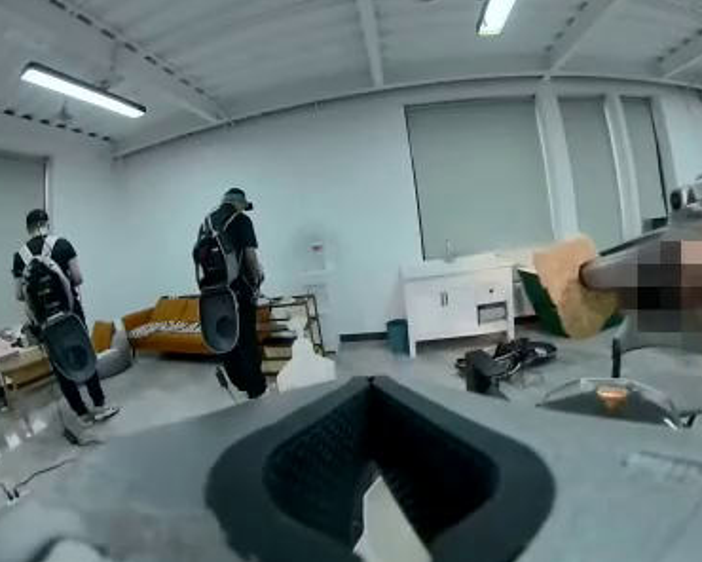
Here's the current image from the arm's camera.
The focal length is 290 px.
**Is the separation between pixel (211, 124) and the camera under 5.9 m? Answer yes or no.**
yes

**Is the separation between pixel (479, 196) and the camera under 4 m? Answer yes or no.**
yes

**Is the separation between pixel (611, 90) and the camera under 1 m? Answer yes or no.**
no

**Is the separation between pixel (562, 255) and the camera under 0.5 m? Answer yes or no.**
yes

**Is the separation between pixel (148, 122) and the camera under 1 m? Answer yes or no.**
no

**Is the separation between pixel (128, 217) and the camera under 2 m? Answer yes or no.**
no

